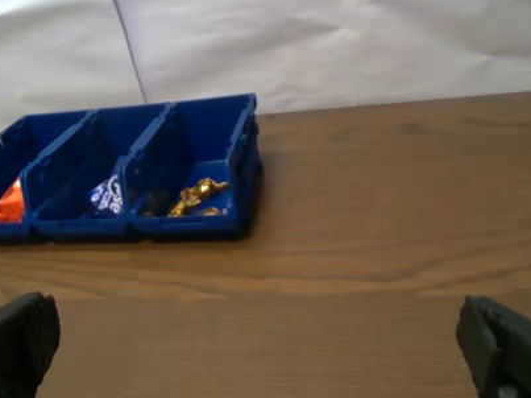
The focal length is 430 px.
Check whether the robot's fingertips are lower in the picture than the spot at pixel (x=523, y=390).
No.
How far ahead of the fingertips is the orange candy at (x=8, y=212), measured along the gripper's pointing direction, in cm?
27 cm.
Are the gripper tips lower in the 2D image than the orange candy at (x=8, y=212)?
Yes.
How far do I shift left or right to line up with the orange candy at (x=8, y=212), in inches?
Left: 10 in.
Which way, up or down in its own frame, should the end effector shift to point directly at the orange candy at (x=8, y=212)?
Down.
